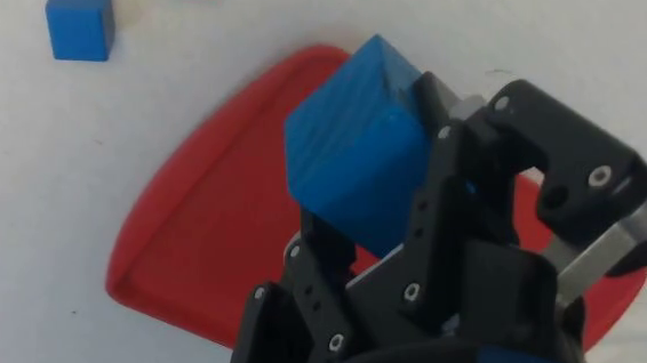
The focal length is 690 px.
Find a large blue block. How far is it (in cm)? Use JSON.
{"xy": [79, 9], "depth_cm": 35.0}
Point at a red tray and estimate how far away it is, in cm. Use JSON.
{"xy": [206, 234], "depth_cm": 49.7}
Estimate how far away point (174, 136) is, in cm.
44.1
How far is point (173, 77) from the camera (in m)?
0.41
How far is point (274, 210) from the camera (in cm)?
48.6
